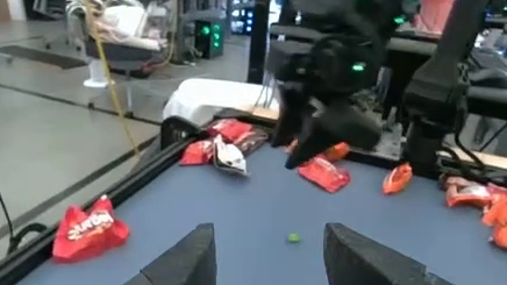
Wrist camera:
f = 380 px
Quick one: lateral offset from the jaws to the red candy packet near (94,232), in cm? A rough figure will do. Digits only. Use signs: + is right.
-16

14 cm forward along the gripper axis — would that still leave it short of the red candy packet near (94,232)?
Yes

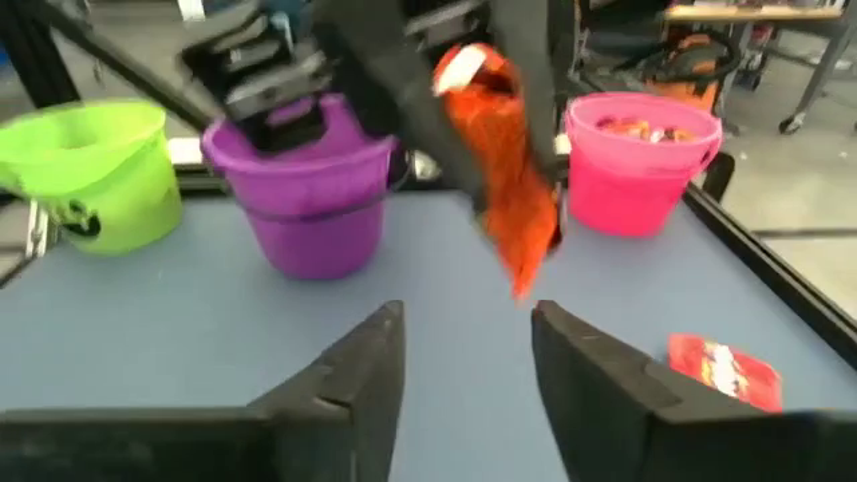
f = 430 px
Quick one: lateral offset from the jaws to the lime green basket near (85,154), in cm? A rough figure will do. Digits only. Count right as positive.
-31

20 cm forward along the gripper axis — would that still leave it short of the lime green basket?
Yes

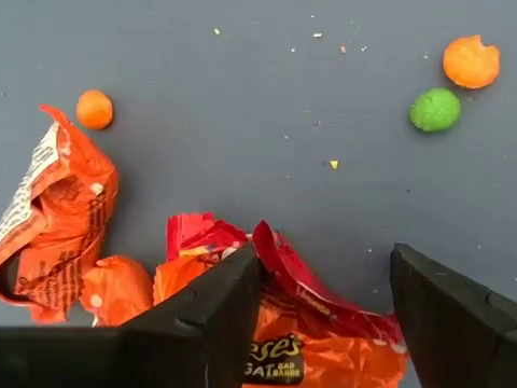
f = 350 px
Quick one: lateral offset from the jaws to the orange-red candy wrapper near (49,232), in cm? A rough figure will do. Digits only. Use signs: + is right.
-9

